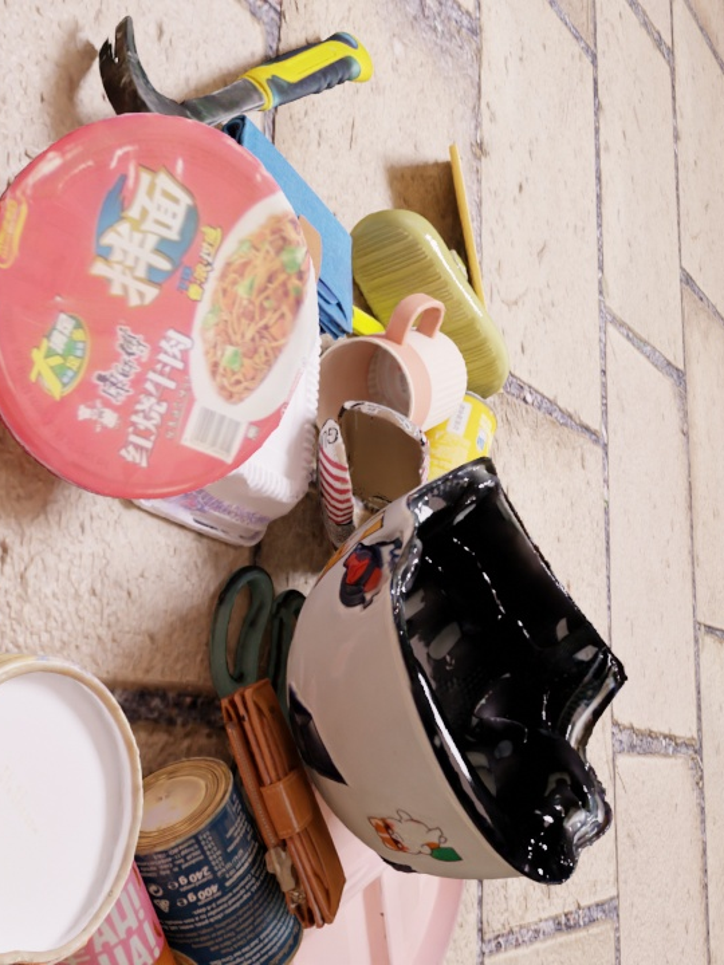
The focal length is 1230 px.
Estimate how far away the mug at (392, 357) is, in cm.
89.5
